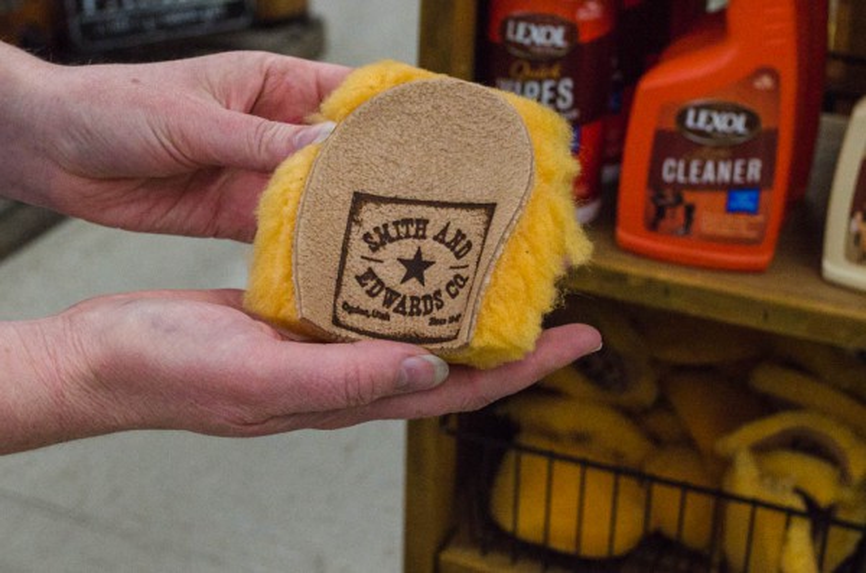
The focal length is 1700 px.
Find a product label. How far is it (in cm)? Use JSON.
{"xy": [716, 163], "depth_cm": 83.6}
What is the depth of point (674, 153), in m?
0.840
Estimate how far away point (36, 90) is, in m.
0.868
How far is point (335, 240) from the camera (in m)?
0.757
